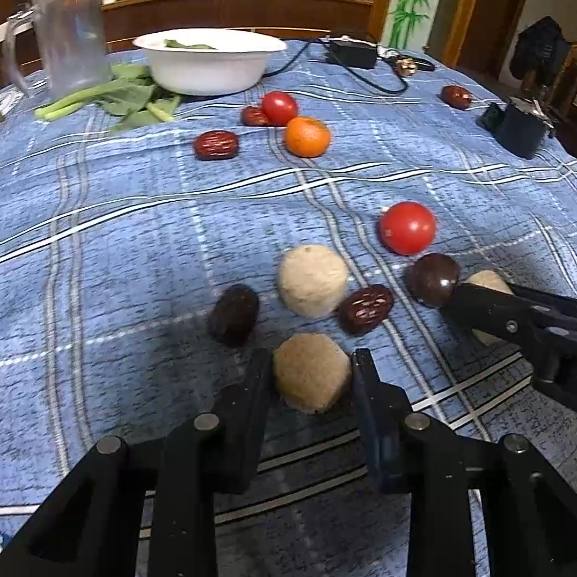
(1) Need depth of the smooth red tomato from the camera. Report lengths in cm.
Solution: About 16.5 cm from the camera.
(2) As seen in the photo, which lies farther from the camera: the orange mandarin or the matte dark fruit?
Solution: The orange mandarin is further away.
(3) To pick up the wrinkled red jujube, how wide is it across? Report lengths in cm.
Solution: Around 1.8 cm across.
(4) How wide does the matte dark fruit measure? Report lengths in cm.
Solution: 1.8 cm, roughly.
